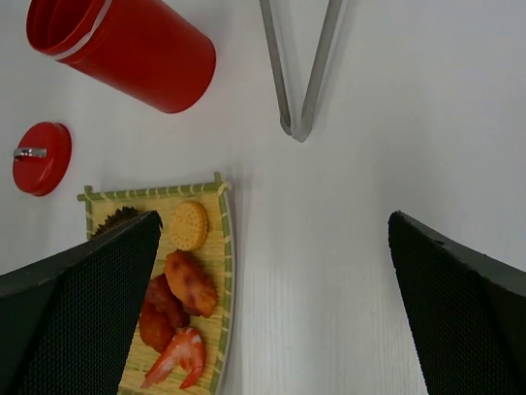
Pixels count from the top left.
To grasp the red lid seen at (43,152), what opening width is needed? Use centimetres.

7.5 cm

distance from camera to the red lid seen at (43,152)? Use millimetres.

514 mm

